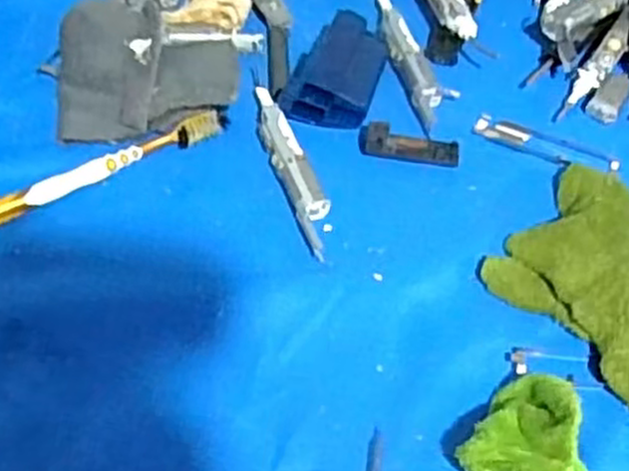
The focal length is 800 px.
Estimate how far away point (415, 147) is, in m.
0.48
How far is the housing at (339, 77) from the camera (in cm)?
51.4
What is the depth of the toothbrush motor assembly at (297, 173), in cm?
47.6
